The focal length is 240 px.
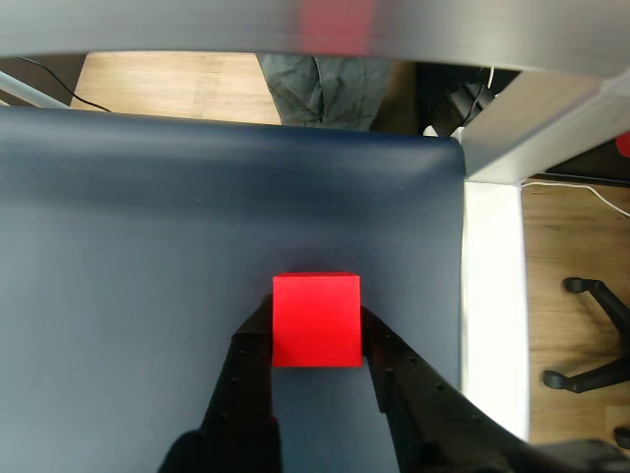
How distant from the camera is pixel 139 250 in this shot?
0.518 feet

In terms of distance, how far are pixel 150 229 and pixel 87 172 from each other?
57 mm

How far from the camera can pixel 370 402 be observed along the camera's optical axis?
145 mm

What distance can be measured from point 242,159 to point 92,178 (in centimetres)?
10.1

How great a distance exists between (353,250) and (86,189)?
7.15 inches

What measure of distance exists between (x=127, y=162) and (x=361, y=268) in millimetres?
170

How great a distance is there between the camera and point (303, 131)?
0.165m

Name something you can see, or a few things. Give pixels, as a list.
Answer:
- red cube (315, 319)

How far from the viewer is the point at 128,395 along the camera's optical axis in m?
0.153

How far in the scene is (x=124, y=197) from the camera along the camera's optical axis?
6.28 inches

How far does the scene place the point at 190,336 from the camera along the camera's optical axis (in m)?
0.155

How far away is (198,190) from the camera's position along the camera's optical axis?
0.160m

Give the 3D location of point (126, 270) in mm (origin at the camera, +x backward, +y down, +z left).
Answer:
(-157, 22, 118)

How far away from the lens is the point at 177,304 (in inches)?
6.14

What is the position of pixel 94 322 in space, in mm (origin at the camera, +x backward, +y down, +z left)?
(-155, 55, 137)
